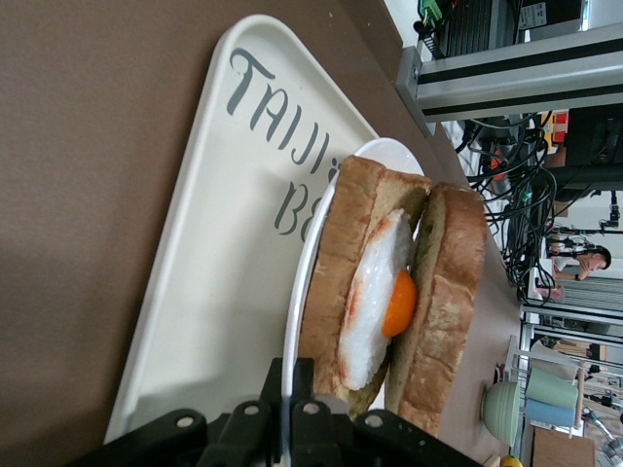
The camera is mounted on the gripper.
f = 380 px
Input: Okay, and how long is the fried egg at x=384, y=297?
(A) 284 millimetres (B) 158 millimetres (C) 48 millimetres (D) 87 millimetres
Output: D
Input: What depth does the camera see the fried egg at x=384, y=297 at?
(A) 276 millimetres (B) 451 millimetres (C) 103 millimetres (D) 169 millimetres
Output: D
